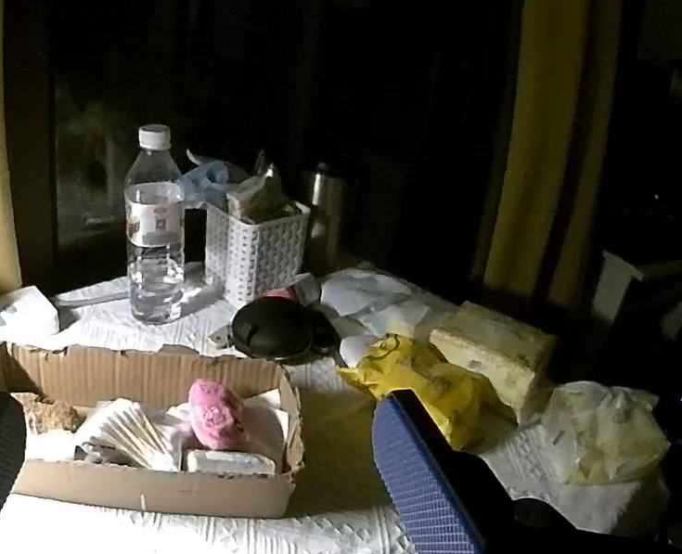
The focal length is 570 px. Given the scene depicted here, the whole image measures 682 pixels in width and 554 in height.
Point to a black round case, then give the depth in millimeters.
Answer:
(275, 328), 595 millimeters

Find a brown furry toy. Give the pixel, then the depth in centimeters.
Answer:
(45, 414), 41.4 centimeters

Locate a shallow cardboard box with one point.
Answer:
[151, 486]

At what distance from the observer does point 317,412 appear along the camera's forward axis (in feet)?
1.81

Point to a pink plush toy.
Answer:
(219, 416)

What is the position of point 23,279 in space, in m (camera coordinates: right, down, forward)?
(-0.385, 0.007, 0.623)

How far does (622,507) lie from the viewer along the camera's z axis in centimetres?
48.5

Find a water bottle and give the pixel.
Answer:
[156,240]

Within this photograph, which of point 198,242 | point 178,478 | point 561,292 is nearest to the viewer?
point 178,478

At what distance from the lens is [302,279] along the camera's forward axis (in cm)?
68.8

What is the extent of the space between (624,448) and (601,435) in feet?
0.10

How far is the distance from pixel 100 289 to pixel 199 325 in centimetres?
13.9

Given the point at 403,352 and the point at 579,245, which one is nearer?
the point at 403,352

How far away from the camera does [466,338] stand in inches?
23.01

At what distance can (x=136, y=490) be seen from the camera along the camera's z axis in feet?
1.26

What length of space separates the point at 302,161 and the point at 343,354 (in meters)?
0.28

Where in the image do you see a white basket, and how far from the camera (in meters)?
[254,248], 0.650 meters

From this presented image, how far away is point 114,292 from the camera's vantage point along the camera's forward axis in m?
0.67

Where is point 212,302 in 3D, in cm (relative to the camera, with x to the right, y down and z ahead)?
(-15.7, 3.1, 69.2)

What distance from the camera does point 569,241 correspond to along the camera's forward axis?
102.2 cm

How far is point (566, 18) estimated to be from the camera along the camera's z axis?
78.4cm

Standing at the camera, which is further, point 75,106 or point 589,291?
point 589,291

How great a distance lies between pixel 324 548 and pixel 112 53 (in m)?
0.58
